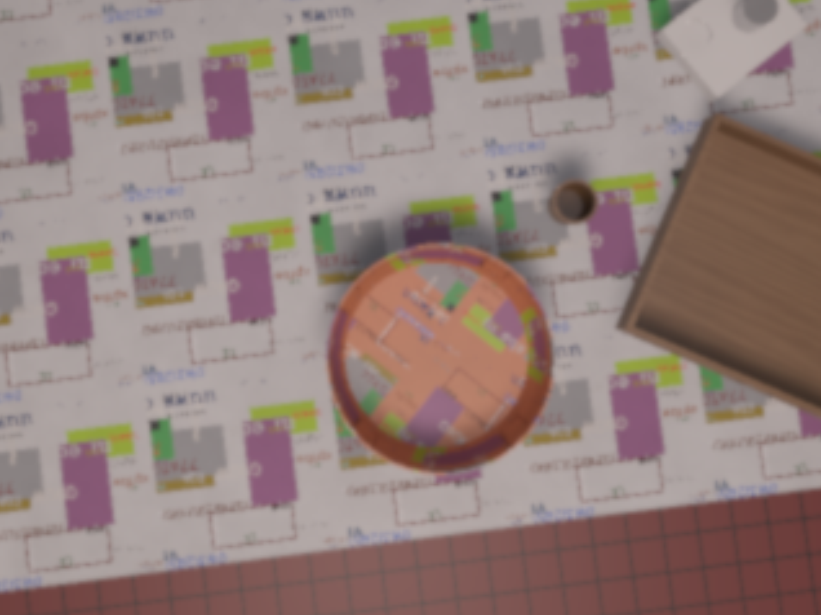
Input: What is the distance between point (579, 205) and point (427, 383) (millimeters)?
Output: About 195 mm
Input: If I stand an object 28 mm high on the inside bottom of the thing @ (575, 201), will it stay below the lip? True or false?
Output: True
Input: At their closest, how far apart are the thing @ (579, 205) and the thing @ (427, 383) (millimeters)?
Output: About 57 mm
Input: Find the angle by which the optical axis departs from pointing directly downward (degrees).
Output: About 2°
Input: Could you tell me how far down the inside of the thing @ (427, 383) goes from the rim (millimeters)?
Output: About 70 mm
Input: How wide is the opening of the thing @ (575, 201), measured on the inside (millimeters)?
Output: About 31 mm
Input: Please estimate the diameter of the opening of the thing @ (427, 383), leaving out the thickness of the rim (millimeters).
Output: About 175 mm
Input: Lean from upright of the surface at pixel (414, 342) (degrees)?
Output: About 90°
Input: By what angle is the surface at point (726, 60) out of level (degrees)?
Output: About 0°
